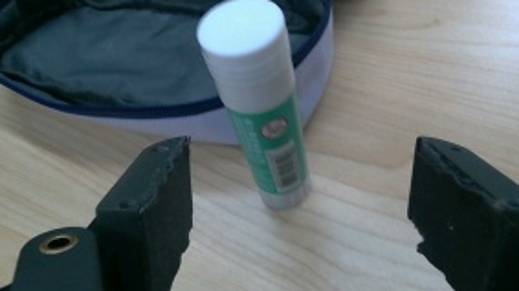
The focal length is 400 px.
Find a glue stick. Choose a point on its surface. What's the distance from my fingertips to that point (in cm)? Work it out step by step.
Where the fingertips would meet: pixel (299, 171), depth ≈ 11.2 cm
Glue stick: pixel (259, 101), depth ≈ 12.3 cm
Ahead = object depth − fingertip depth = 12.3 − 11.2 = 1.1 cm
Right of the fingertips ≈ -1.2 cm
Down from the fingertips ≈ -2.1 cm
Distance = √(ahead² + right² + down²) = √(1.1² + (-1.2)² + (-2.1)²) = 2.7 cm
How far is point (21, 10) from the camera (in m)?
0.263
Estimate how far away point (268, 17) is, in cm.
11.3
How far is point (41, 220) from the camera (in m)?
0.203
